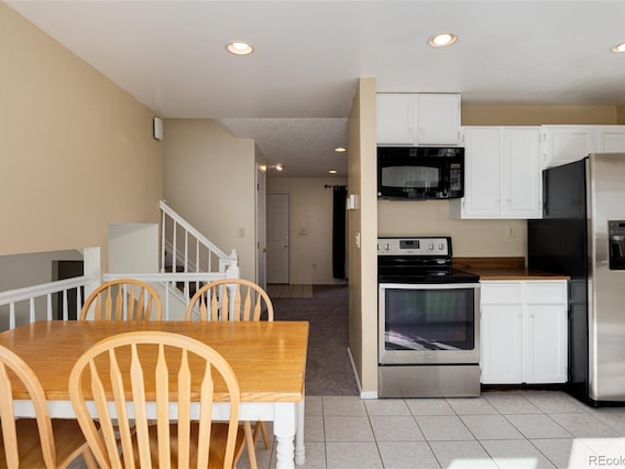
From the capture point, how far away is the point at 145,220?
11.1ft

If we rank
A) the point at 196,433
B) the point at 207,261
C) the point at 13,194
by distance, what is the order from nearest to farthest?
the point at 196,433 → the point at 13,194 → the point at 207,261

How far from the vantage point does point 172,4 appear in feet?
5.84

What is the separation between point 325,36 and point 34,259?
3639mm

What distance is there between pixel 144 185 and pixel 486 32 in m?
2.88

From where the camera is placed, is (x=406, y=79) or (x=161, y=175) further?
(x=161, y=175)

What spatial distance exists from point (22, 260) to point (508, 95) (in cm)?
484

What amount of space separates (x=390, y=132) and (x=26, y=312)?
166 inches

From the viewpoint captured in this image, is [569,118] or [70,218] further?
[569,118]

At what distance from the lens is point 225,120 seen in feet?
13.6

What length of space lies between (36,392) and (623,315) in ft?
10.7

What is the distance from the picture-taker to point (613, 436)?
219 centimetres

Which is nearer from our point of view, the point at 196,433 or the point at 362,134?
the point at 196,433

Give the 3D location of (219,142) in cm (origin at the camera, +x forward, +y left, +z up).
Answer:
(467, 118, 117)

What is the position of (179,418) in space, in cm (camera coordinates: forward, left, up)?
(108, 39, -54)

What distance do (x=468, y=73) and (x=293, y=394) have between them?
97.1 inches

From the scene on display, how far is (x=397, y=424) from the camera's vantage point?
2332mm

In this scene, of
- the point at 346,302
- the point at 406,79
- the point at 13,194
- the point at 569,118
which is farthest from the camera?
the point at 346,302

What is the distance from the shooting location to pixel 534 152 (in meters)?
3.04

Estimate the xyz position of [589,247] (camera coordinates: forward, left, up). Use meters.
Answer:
(2.55, -1.89, -0.09)

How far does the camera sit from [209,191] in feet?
15.3

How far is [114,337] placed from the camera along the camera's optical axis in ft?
3.35

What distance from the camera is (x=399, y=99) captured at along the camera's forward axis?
2913 millimetres
